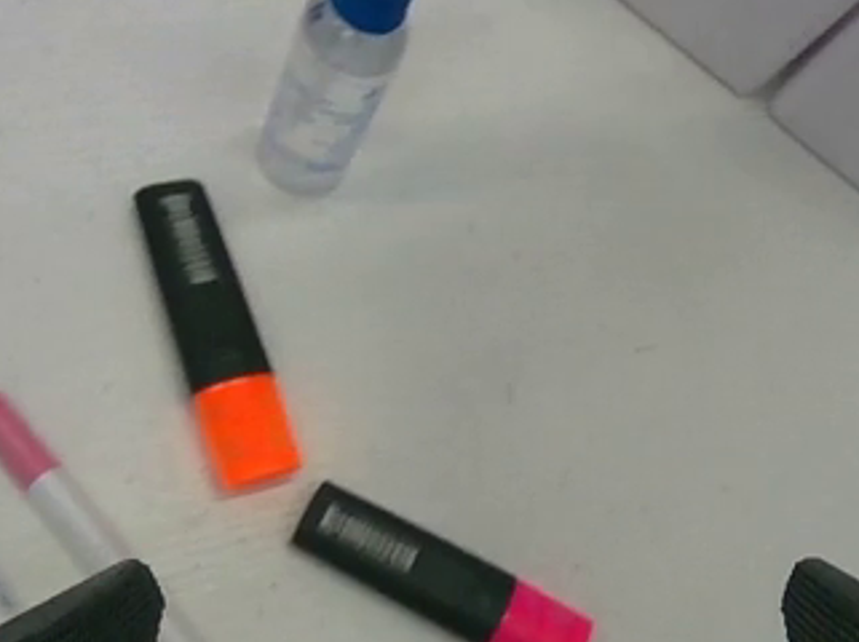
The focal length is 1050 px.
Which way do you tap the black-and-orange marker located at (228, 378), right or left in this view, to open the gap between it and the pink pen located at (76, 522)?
Right.
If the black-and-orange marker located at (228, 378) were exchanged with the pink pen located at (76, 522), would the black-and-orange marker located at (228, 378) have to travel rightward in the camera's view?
No.
